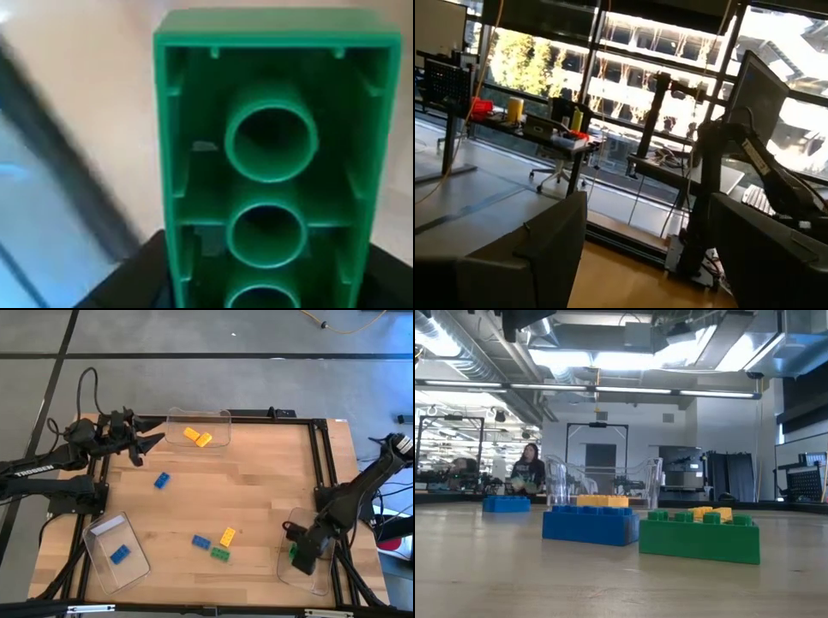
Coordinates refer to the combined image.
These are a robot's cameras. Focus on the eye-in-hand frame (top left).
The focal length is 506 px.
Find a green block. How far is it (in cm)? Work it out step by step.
Pixel: (271, 196)
Edge pixels: (162, 196), (376, 196)
Size in pixels = 376 - 162 = 214 px
Actual size ≈ 3.1 cm
Distance from the camera = focal length × actual size / size in pixels = 506 × 3.1 / 214 = 7.3 cm
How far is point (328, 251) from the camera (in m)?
0.090
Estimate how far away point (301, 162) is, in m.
0.072
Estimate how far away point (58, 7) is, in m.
0.206
